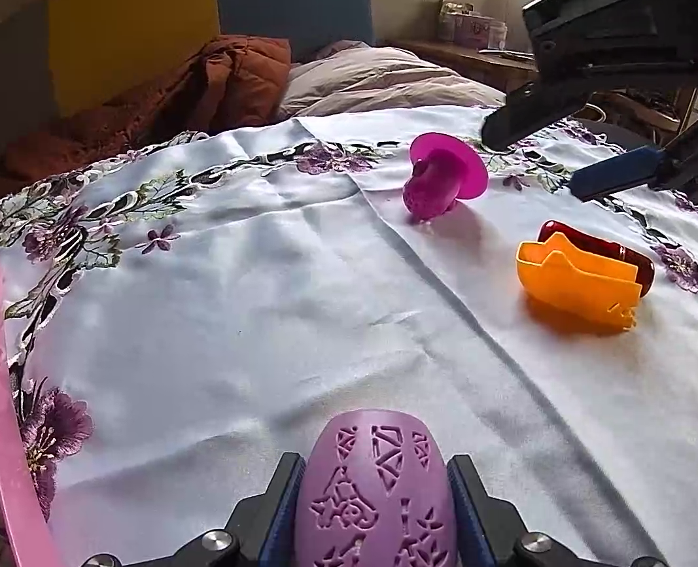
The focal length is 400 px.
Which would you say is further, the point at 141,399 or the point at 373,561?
the point at 141,399

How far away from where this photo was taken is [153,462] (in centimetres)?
11.6

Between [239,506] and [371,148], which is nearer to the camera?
[239,506]

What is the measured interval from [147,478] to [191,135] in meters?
0.41

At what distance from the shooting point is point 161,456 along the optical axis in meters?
0.12

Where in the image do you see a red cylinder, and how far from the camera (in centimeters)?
[596,248], 19.3 centimeters

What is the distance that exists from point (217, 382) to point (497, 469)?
0.350 feet

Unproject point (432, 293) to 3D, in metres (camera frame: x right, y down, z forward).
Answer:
(0.039, 0.004, 0.188)

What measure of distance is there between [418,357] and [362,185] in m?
0.16

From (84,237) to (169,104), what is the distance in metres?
0.42

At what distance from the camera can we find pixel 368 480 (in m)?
0.09

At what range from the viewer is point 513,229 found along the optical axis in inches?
9.65

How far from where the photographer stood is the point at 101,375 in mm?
145

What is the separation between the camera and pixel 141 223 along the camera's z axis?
0.801ft

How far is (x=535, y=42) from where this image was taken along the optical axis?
0.10m

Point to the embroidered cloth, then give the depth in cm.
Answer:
[253, 327], 16.9 cm

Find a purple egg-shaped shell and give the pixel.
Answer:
(375, 539)

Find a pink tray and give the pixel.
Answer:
[1,425]

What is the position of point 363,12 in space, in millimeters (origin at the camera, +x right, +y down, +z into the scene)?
(22, -695, 853)

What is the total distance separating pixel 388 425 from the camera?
102 mm

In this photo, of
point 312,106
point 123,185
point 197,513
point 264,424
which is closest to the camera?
point 197,513
